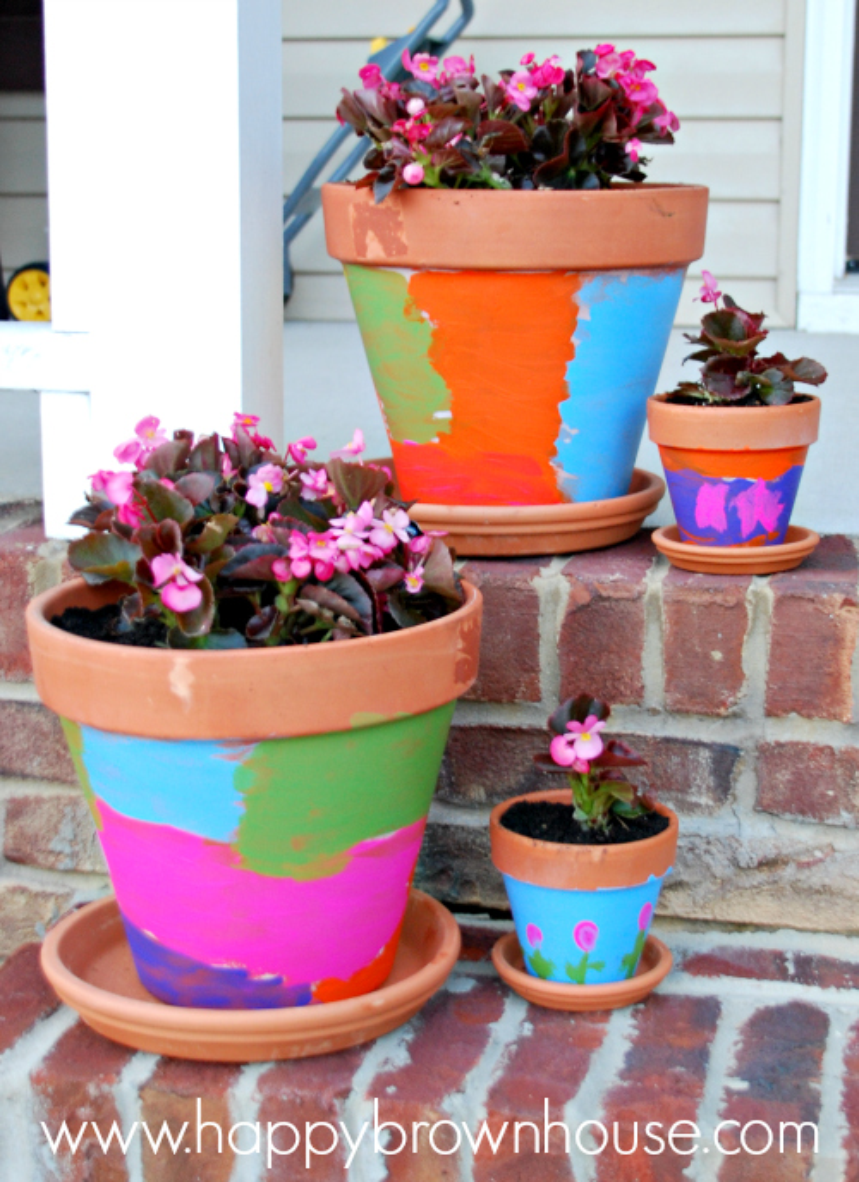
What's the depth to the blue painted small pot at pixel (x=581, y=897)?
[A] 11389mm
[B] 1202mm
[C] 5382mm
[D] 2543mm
B

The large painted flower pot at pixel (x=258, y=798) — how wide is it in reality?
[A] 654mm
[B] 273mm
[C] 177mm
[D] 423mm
B

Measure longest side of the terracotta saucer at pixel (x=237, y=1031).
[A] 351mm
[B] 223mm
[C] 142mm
B

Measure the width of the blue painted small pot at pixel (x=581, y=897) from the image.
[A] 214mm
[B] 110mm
B

